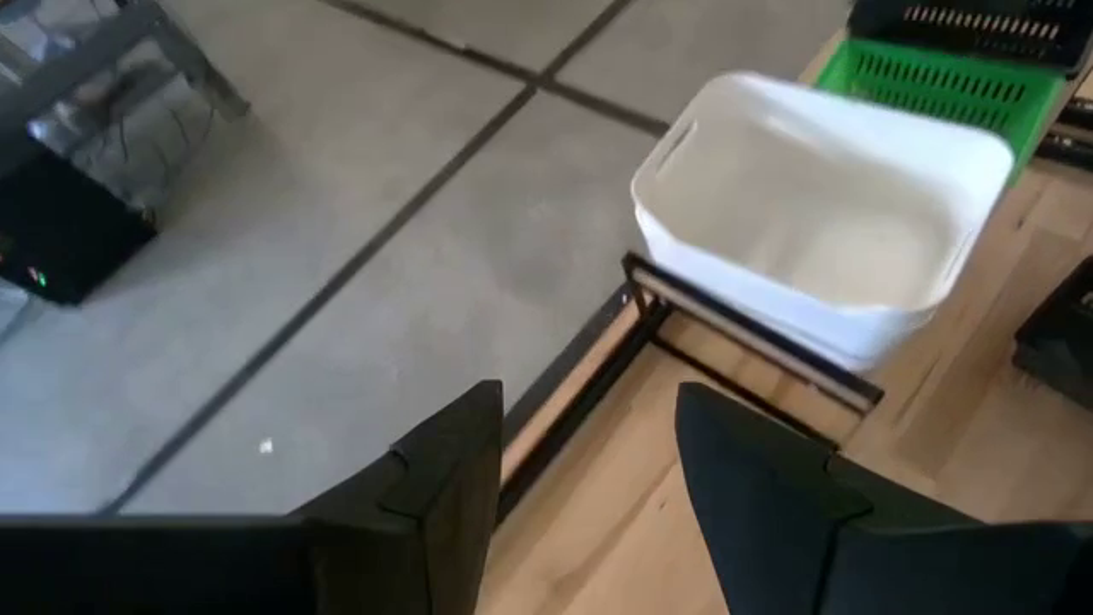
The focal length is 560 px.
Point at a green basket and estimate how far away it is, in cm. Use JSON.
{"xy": [987, 94], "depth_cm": 45.4}
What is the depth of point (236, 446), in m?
1.758
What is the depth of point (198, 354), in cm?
200.4
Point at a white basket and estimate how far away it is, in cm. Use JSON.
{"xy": [817, 195], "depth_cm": 43.8}
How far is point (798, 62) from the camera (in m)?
1.978
